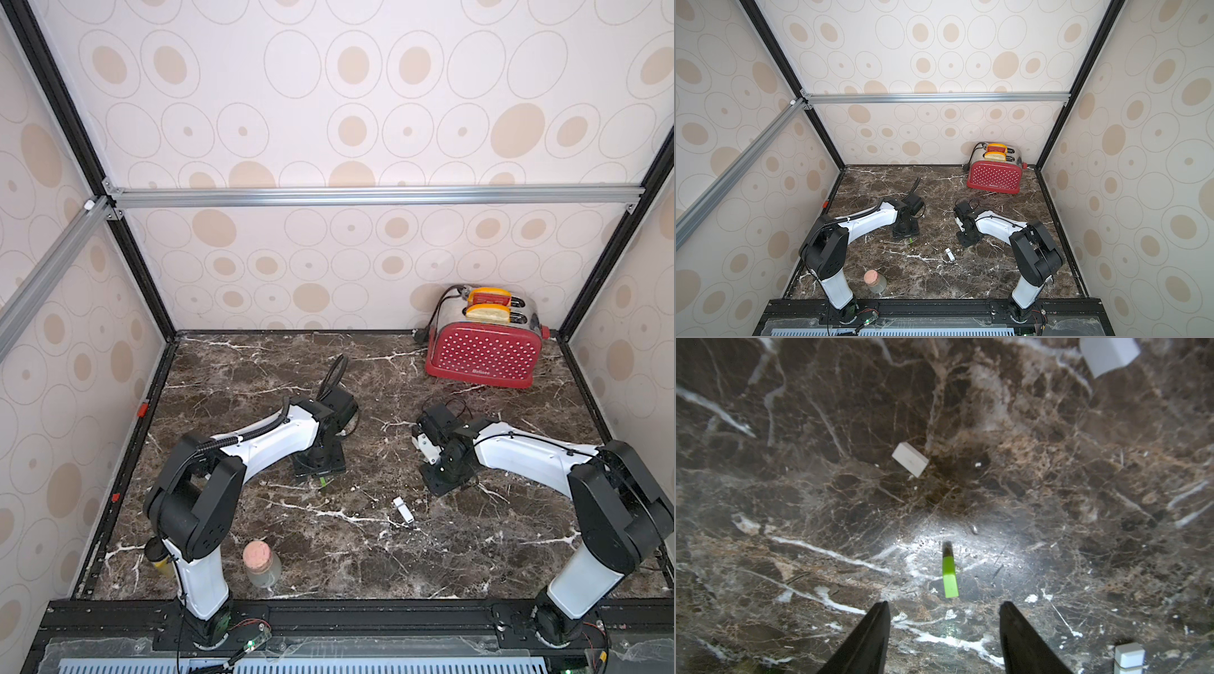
[request] Which way and how far, horizontally and vertically, to line the fingers up with the pale block at (1107,355)? Measure in inches.
[reply] right: 2.8 in; up: 4.2 in
[request] How far to go forward till I'm level with the pale block at (1107,355)? Measure in inches.
[reply] 1.5 in
